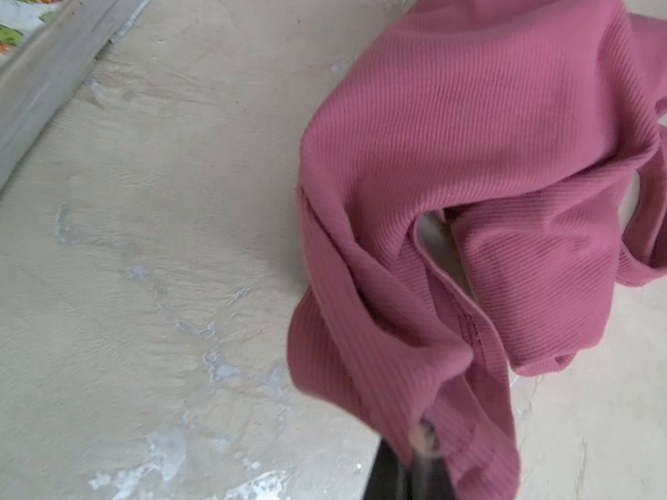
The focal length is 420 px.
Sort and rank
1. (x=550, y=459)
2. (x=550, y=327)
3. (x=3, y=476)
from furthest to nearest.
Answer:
(x=550, y=459), (x=3, y=476), (x=550, y=327)

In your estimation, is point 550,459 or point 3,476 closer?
point 3,476

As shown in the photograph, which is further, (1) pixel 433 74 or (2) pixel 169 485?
(2) pixel 169 485

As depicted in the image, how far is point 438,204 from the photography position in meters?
0.172

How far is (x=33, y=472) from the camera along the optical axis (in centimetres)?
19.5

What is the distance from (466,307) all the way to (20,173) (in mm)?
199

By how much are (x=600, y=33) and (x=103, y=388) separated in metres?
0.259

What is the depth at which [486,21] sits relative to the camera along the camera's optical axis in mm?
191

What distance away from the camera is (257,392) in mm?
208

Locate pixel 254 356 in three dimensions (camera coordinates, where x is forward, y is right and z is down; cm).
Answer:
(20.9, -3.4, 4.5)

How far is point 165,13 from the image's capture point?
22.2 cm

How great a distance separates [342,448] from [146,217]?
0.443ft

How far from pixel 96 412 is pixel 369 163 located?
0.485 feet

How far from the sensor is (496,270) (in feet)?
0.555

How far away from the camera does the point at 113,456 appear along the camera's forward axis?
0.199 metres

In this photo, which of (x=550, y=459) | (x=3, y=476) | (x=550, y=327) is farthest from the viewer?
(x=550, y=459)

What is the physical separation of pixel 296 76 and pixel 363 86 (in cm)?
6.9

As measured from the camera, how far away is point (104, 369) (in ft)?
0.662

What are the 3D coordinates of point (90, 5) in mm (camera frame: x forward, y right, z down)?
(189, -99, -97)

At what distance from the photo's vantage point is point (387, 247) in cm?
17.7

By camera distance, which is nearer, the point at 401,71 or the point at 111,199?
the point at 401,71

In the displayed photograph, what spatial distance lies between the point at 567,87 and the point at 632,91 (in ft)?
0.117

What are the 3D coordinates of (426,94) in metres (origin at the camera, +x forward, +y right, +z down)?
(0.169, 0.040, -0.062)
